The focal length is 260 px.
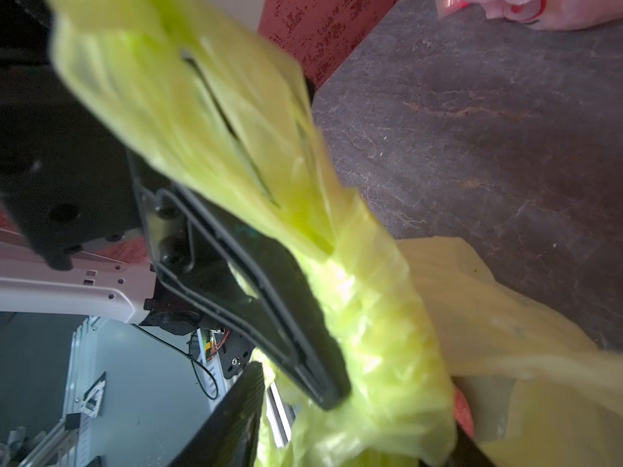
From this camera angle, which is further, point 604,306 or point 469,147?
point 469,147

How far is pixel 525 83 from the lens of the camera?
0.33 m

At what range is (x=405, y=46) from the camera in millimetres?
470

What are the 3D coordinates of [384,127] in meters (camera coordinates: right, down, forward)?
(0.124, -0.166, 0.431)

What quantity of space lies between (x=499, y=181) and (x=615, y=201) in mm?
100

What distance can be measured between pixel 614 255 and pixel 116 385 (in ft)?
2.77

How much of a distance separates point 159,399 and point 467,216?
59.2cm

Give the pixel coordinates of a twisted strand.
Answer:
(375, 323)

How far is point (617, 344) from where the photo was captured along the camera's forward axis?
0.697 ft

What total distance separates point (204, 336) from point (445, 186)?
0.43 meters

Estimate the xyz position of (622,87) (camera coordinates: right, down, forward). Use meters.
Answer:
(0.344, -0.150, 0.268)

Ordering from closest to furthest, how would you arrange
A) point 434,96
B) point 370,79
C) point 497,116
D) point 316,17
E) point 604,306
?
point 604,306, point 497,116, point 434,96, point 370,79, point 316,17

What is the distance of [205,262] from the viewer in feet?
0.31

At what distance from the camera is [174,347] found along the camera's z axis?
0.50 metres

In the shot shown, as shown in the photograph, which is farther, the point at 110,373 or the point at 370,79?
the point at 110,373

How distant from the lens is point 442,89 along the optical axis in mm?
394

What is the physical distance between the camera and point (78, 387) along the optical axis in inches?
26.59

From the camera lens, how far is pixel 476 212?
12.22 inches
